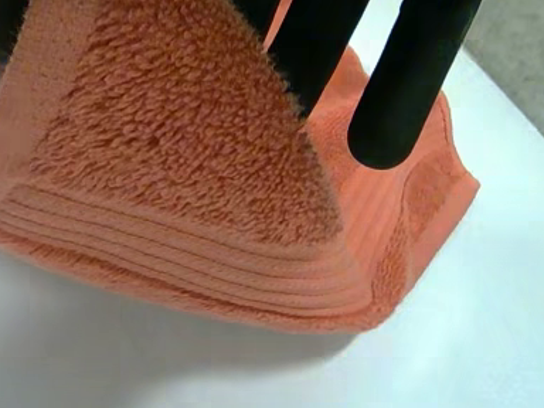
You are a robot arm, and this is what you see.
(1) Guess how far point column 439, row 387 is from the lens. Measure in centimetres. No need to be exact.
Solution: 30 cm.
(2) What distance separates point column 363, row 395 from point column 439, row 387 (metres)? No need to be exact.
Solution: 0.05 m.
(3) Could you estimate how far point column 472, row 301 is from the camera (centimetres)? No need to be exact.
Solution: 35 cm.
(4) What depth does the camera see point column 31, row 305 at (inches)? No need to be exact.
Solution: 7 in.
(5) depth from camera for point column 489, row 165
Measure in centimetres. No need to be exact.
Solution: 49 cm.
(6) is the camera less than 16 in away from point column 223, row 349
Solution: Yes.
